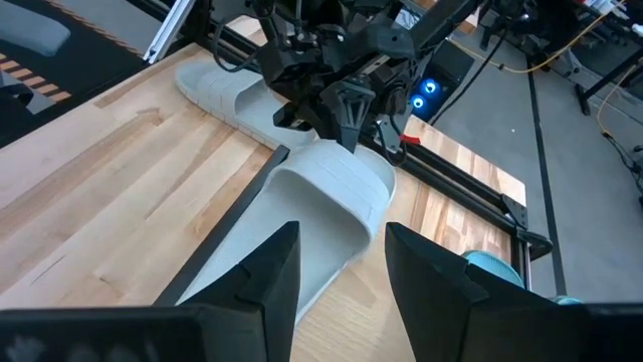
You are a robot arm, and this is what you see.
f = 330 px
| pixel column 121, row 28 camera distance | 72 inches. |
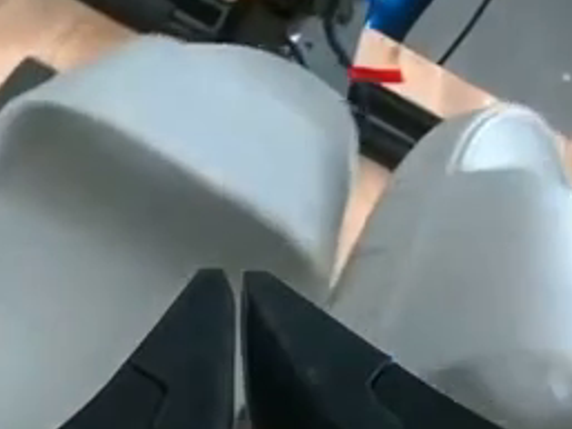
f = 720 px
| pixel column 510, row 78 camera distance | 108 inches. |
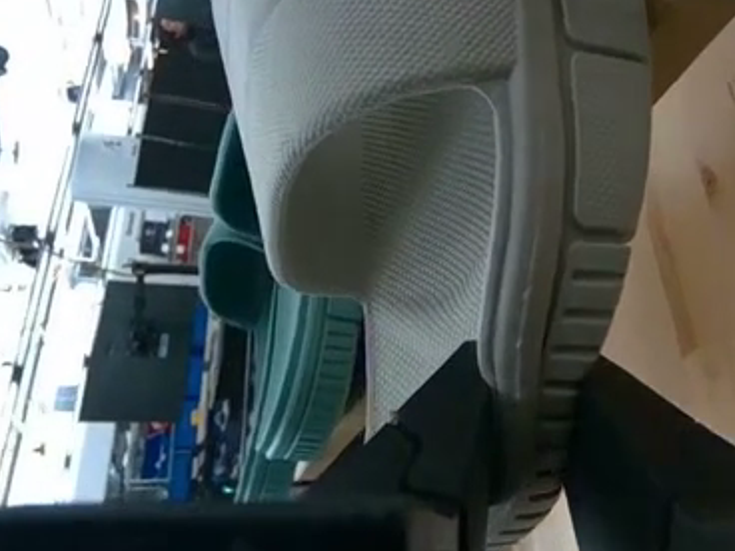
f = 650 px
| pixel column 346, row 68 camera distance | 4 inches. |
